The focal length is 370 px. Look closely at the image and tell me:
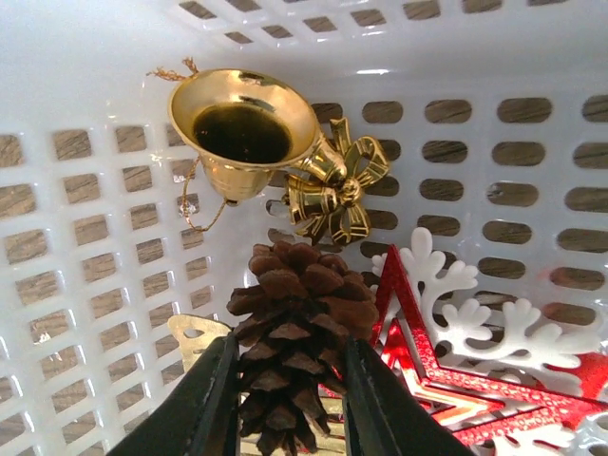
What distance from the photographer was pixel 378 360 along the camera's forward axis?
0.08 metres

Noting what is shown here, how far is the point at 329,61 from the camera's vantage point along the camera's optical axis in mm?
98

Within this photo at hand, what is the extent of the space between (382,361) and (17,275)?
8.2cm

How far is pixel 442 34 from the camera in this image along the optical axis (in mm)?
84

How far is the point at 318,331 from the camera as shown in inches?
3.68

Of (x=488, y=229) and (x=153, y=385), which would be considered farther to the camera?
(x=153, y=385)

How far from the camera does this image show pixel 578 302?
9.0 centimetres

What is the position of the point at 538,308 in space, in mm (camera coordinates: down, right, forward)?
(20, 60, 94)

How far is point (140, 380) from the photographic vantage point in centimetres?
10.9

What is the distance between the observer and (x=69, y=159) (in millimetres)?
84

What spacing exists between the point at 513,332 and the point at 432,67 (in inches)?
2.78

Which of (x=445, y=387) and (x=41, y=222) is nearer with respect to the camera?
(x=41, y=222)

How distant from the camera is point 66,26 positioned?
7.5 cm

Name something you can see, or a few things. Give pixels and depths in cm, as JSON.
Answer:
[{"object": "white snowflake", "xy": [475, 305], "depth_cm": 9.9}, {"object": "red star", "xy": [432, 367], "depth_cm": 10.4}, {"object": "gold bell", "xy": [244, 133], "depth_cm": 9.8}, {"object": "brown pine cone", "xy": [296, 327], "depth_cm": 9.2}, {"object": "gold bow", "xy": [337, 195], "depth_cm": 10.3}]

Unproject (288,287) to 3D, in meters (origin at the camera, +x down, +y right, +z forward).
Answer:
(0.016, -0.004, 0.097)

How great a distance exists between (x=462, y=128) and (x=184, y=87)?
6.8 centimetres

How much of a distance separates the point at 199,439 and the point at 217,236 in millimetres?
67
